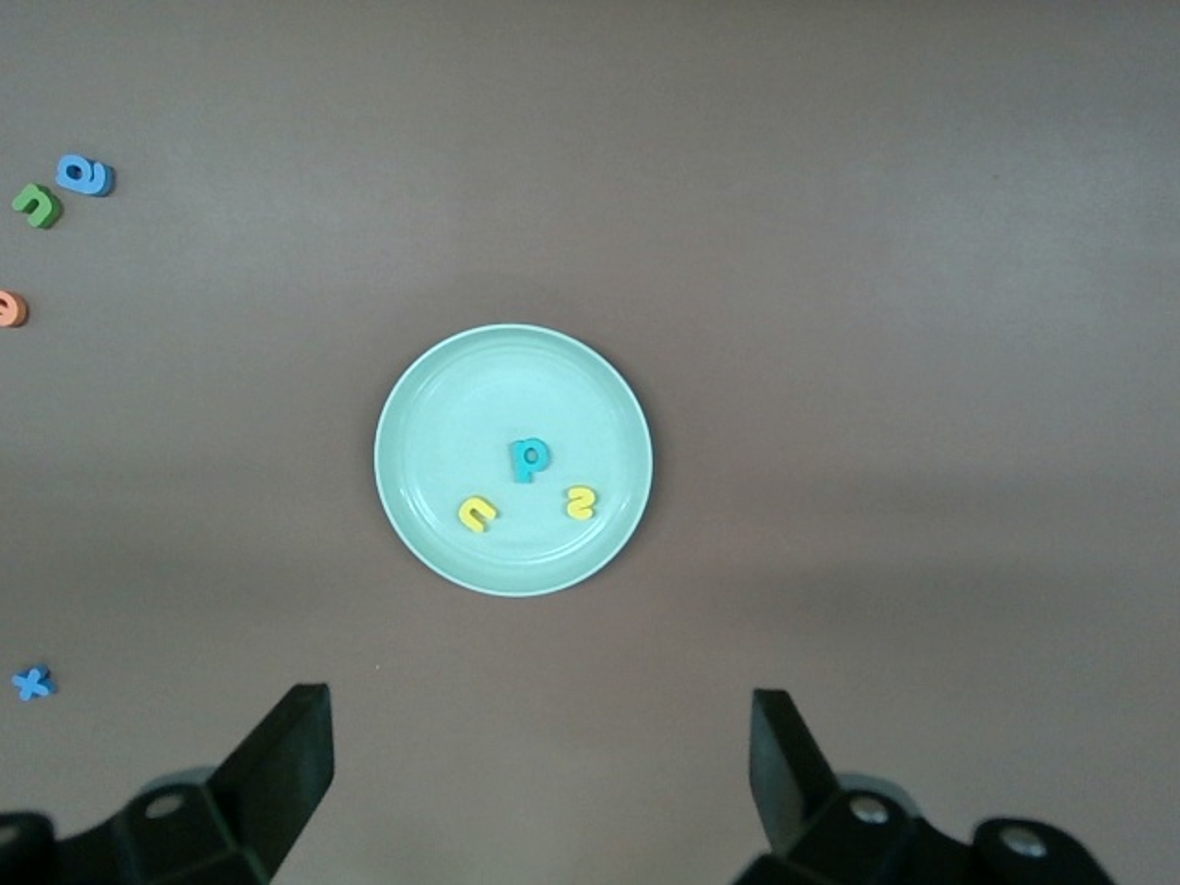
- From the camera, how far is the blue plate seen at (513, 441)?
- ~20.7in
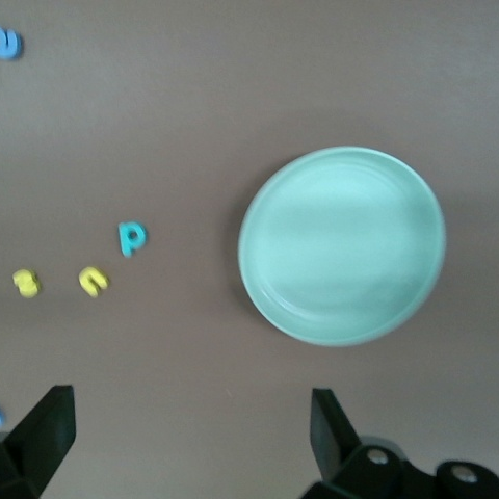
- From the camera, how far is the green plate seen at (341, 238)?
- ~15.9in
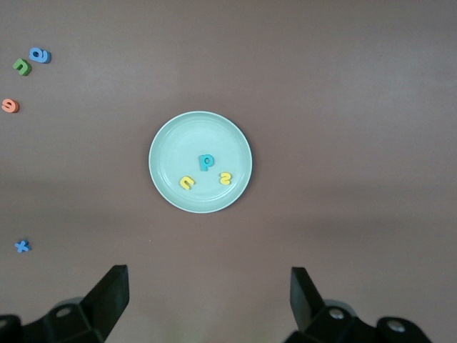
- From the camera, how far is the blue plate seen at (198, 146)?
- ~21.4in
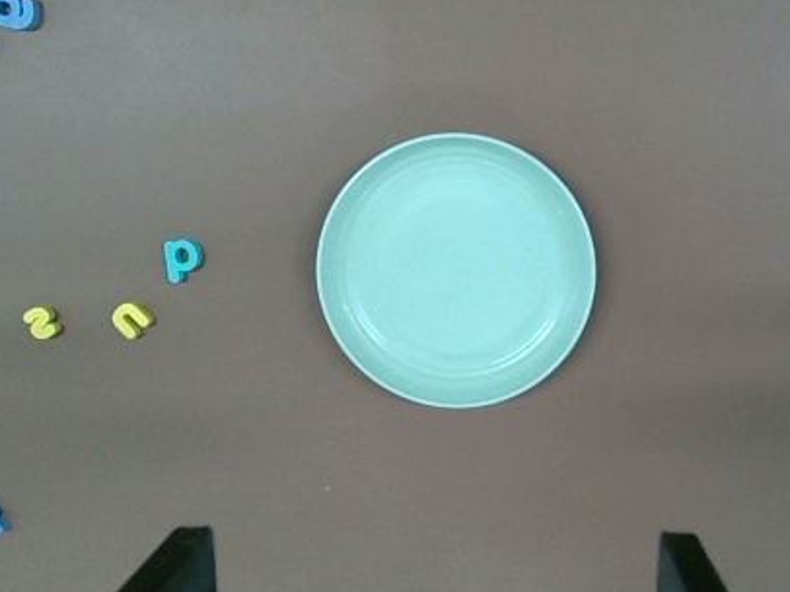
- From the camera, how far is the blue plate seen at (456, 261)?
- ~21.8in
